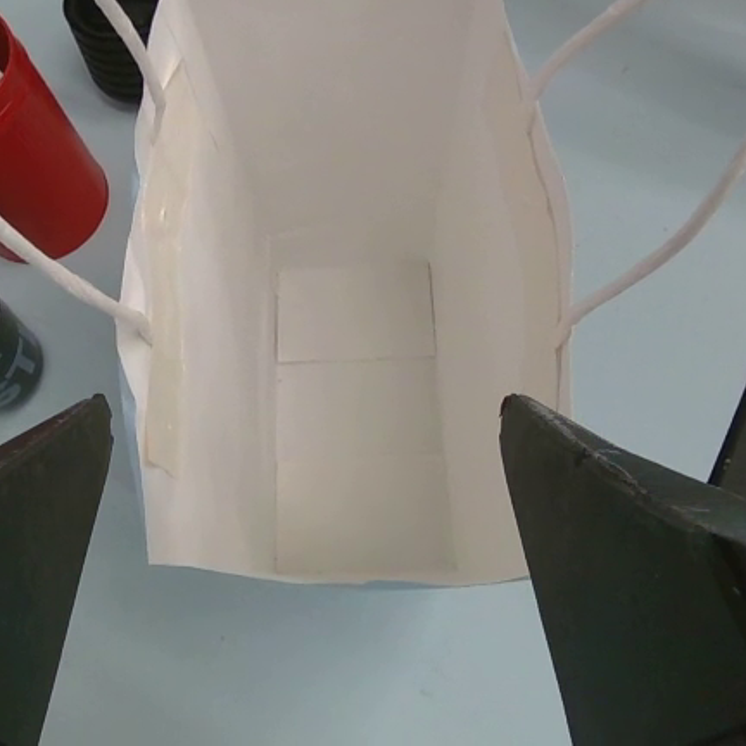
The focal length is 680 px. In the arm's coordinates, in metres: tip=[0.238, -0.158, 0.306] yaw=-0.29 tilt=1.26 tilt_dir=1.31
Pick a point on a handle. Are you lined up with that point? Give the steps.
Handle: pixel (125, 318)
Spot straight below the gripper: (351, 538)
Offset right in the image ≈ -0.054 m
Offset up in the image ≈ 0.038 m
Image right, in the arm's axes = (cos(yaw), sin(yaw)) = (cos(-0.29), sin(-0.29)) = (0.958, -0.286)
Image up, in the arm's axes = (-sin(yaw), cos(yaw)) = (0.286, 0.958)
Move = offset right × image right + offset up × image up = -0.054 × (0.958, -0.286) + 0.038 × (0.286, 0.958) = (-0.041, 0.052) m
Goal = tip + move = (0.238, -0.158) + (-0.041, 0.052) = (0.197, -0.106) m
Distance to move = √((-0.041)² + 0.052²) = 0.066 m
Lined up (within 0.02 m)? 0.066 ≥ 0.02, so no
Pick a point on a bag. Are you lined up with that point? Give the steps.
Bag: pixel (347, 261)
Spot straight below the gripper: (351, 538)
Offset right in the image ≈ 0.003 m
Offset up in the image ≈ 0.190 m
Image right, in the arm's axes = (cos(yaw), sin(yaw)) = (cos(-0.29), sin(-0.29)) = (0.958, -0.286)
Image up, in the arm's axes = (-sin(yaw), cos(yaw)) = (0.286, 0.958)
Move = offset right × image right + offset up × image up = 0.003 × (0.958, -0.286) + 0.190 × (0.286, 0.958) = (0.057, 0.181) m
Goal = tip + move = (0.238, -0.158) + (0.057, 0.181) = (0.295, 0.023) m
Distance to move = √(0.057² + 0.181²) = 0.190 m
Lined up (within 0.02 m)? 0.190 ≥ 0.02, so no
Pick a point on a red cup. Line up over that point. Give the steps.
Red cup: pixel (14, 145)
Spot straight below the gripper: (351, 538)
Offset right in the image ≈ -0.191 m
Offset up in the image ≈ 0.217 m
Image right, in the arm's axes = (cos(yaw), sin(yaw)) = (cos(-0.29), sin(-0.29)) = (0.958, -0.286)
Image up, in the arm's axes = (-sin(yaw), cos(yaw)) = (0.286, 0.958)
Move = offset right × image right + offset up × image up = -0.191 × (0.958, -0.286) + 0.217 × (0.286, 0.958) = (-0.121, 0.263) m
Goal = tip + move = (0.238, -0.158) + (-0.121, 0.263) = (0.117, 0.105) m
Distance to move = √((-0.121)² + 0.263²) = 0.289 m
Lined up before the move (within 0.02 m)? 0.289 ≥ 0.02, so no
